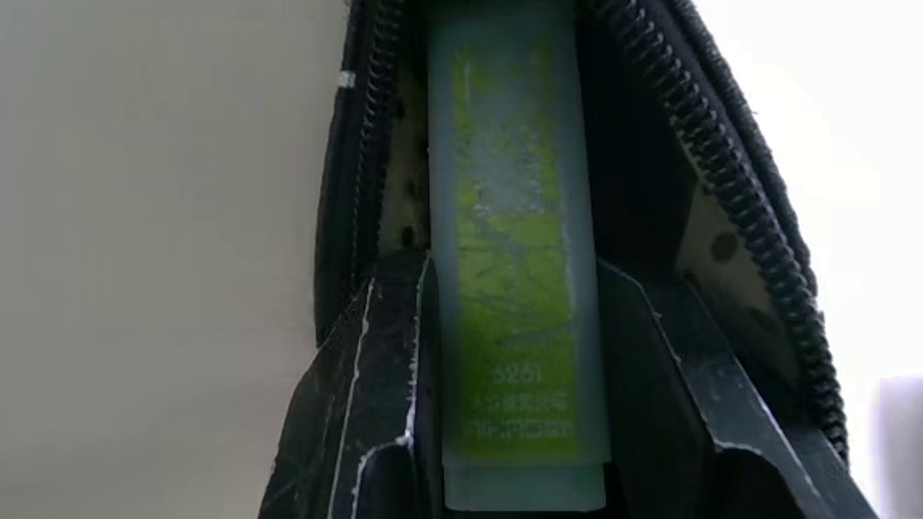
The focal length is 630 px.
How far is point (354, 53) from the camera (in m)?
0.081
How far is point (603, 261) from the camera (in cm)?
8.4
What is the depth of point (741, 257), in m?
0.072
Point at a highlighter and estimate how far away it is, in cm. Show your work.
Location: (510, 183)
Edges: (433, 252), (593, 244)
Size in pixels = √((593 − 433)² + (252 − 244)²) = 160 px
Physical size ≈ 2.2 cm
Depth = focal length × physical size / size in pixels = 630 × 2.2 / 160 = 8.7 cm
